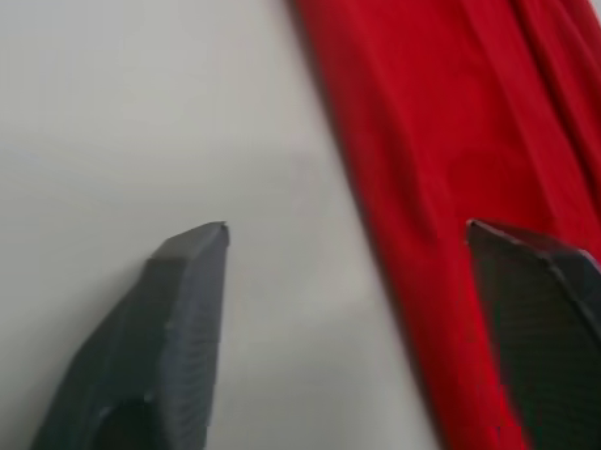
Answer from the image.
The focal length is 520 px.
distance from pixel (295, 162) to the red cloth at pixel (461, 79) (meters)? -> roughly 0.056 meters
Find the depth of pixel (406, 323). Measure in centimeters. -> roughly 12.2 centimeters
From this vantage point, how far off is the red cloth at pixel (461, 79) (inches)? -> roughly 5.6 inches
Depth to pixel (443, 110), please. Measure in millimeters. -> roughly 133 millimeters
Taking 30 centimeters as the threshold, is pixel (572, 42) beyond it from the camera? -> no
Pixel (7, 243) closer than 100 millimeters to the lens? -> yes
